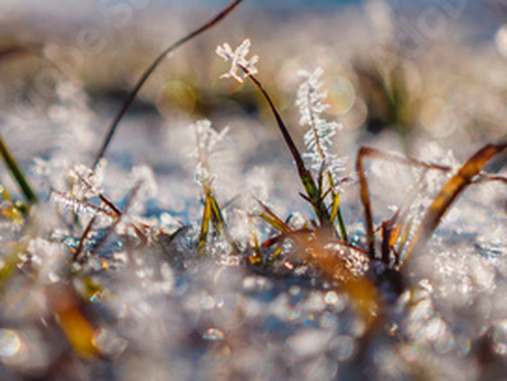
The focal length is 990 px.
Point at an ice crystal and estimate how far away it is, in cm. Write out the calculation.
Position in the image: (319, 127)
Endpoints: (306, 71), (332, 187)
Size in the image = √((332 - 306)² + (187 - 71)²) = 119 px
Real size ≈ 1.8 cm
Distance from the camera = focal length · real size / size in the image = 990 · 1.8 / 119 = 15.0 cm
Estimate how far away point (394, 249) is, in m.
0.14
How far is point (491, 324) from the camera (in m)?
0.13
